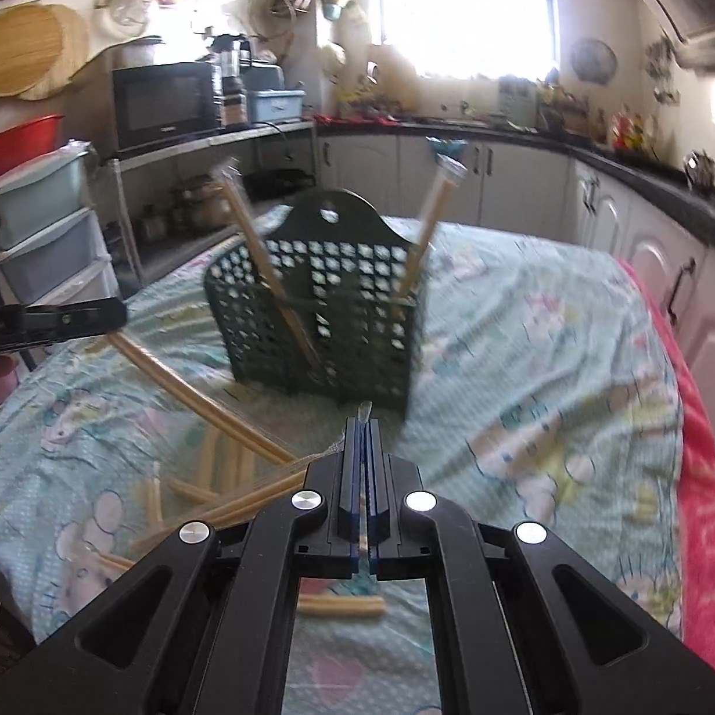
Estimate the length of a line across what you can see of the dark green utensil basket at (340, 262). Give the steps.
True size: about 17.5 cm
Edges: (299, 390), (333, 190)
Size in pixels = sqrt((333 - 299)^2 + (390 - 190)^2) = 203 px
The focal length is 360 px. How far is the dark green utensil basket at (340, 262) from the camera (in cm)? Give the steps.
Depth = focal length * true size / size in pixels = 360 * 17.5 / 203 = 31.0 cm
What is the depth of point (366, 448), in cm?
10.3
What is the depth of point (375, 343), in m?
0.256
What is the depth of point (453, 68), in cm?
164.0
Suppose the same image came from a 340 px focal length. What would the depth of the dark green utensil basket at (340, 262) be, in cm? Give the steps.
Depth = focal length * true size / size in pixels = 340 * 17.5 / 203 = 29.3 cm
